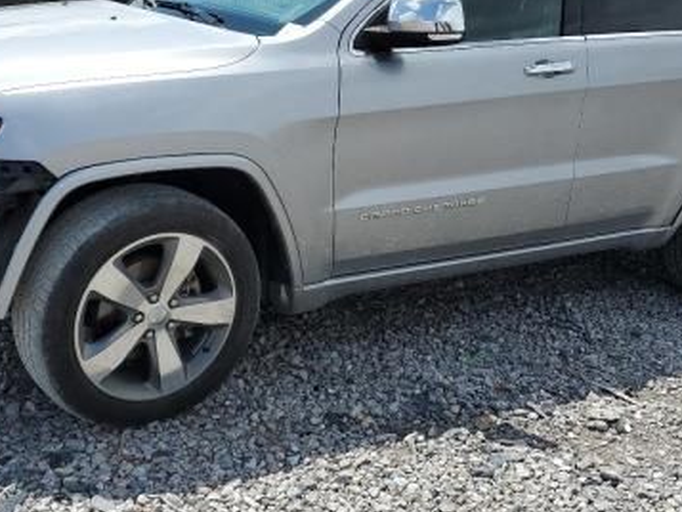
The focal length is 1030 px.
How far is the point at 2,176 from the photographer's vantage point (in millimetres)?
3102

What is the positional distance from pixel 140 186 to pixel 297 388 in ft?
3.51

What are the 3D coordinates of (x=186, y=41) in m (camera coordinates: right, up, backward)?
(-0.55, 0.76, -3.60)

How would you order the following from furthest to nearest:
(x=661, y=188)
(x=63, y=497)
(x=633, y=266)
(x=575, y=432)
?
(x=633, y=266)
(x=661, y=188)
(x=575, y=432)
(x=63, y=497)

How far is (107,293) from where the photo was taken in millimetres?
3367

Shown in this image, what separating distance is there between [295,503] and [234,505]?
0.19 m

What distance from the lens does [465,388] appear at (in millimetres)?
4120

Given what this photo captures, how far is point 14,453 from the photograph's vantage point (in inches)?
134

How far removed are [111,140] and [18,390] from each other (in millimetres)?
1130

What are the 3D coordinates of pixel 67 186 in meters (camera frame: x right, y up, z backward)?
(-0.85, 0.22, -3.20)

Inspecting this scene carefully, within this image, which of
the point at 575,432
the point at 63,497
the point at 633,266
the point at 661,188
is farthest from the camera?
the point at 633,266

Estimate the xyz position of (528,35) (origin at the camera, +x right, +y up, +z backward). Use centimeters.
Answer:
(77, 91, -418)

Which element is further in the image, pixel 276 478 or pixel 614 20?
pixel 614 20

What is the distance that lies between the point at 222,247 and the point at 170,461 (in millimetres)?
736

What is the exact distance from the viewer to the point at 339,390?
4021mm

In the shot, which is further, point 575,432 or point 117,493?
point 575,432

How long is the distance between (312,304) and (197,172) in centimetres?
67

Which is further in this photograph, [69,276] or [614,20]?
[614,20]

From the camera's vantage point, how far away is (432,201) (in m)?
3.98

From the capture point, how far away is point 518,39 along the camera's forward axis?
4.14 m

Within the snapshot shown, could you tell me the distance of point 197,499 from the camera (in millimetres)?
3267

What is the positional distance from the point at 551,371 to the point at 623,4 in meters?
1.64

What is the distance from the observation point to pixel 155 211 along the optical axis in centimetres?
336
